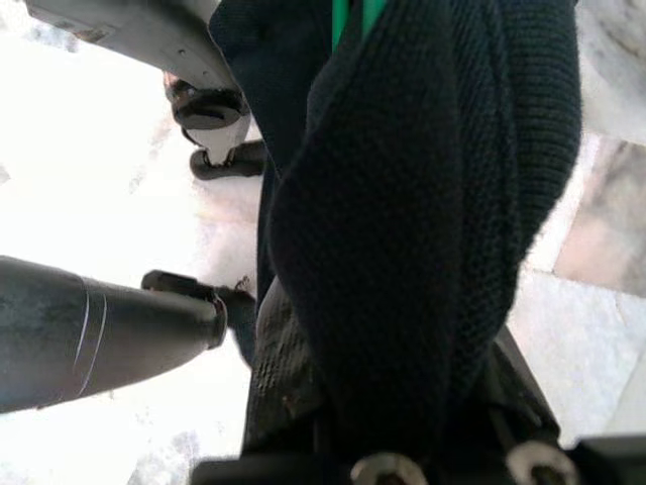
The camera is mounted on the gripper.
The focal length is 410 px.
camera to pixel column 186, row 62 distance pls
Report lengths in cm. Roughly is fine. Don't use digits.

Thirty-seven centimetres.

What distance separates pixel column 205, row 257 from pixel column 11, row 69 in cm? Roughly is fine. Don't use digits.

Fifty-six centimetres.

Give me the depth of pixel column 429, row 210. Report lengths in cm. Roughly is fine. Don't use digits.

Six centimetres.

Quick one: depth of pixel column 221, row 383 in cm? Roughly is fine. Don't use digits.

Seventy-two centimetres.

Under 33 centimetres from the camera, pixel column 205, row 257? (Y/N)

N.

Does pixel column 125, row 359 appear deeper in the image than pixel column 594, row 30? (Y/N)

N.

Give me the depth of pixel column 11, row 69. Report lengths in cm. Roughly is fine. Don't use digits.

Eighty centimetres.

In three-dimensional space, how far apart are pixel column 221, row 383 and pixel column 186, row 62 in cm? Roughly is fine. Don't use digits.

Fifty-six centimetres.

